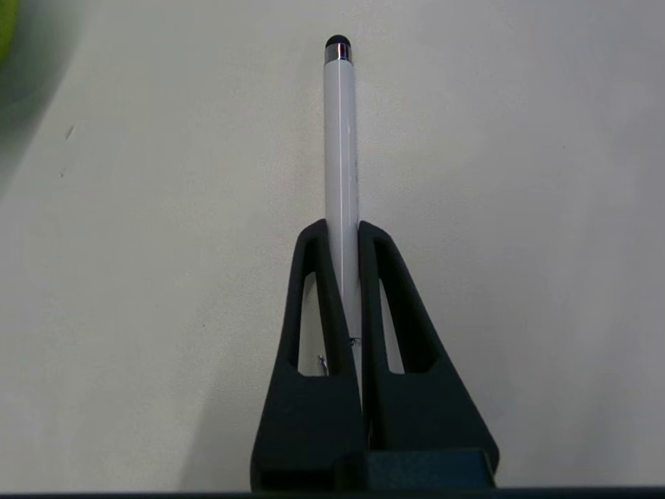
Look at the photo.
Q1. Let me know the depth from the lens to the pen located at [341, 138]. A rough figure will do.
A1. Approximately 133 mm

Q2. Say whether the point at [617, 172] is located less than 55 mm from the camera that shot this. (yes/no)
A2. No

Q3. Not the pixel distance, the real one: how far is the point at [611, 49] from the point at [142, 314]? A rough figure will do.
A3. Approximately 166 mm

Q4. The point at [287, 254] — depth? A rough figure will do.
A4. Approximately 130 mm

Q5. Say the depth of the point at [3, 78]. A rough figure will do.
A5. Approximately 142 mm

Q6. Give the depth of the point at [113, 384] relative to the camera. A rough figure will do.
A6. Approximately 120 mm

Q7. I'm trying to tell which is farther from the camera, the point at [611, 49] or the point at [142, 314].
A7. The point at [611, 49]

